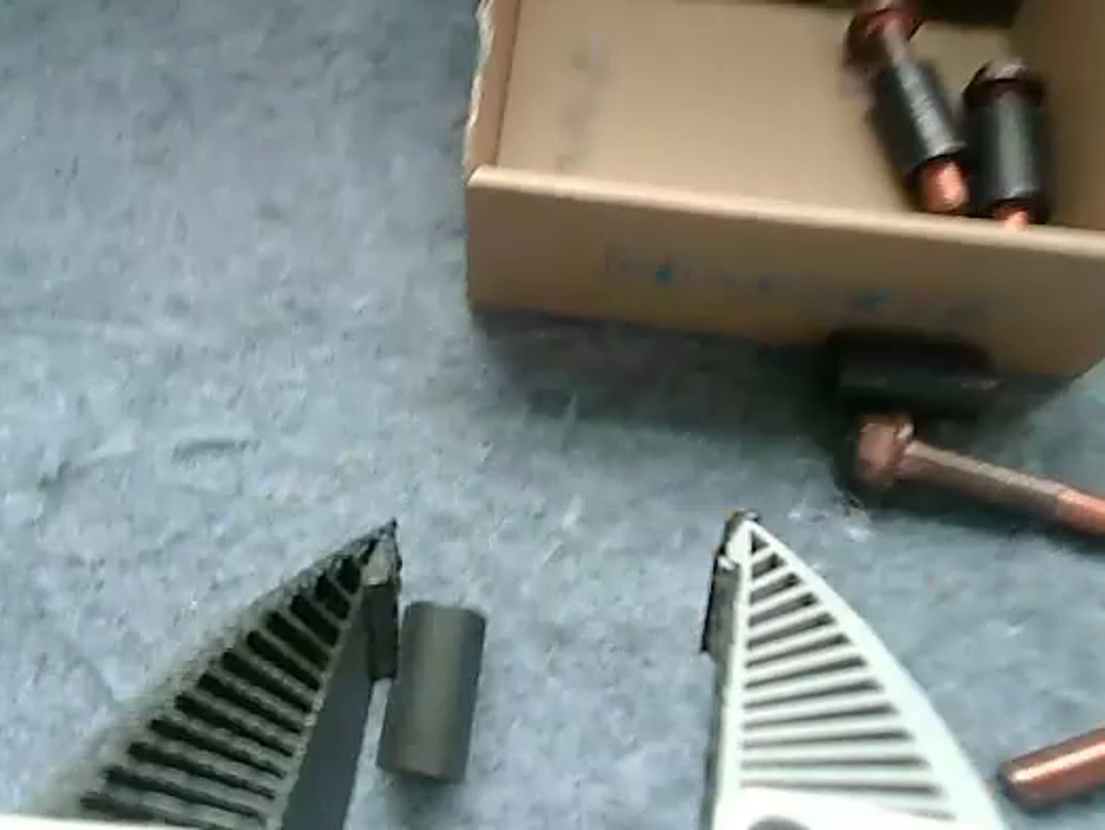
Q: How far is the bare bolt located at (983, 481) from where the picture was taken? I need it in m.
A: 0.210 metres.
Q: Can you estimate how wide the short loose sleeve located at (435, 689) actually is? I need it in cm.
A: 1.7 centimetres.
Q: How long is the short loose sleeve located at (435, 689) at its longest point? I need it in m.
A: 0.033 metres.
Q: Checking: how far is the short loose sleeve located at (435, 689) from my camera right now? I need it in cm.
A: 18.8 centimetres.
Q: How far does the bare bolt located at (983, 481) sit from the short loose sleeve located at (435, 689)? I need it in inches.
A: 5.0 inches.
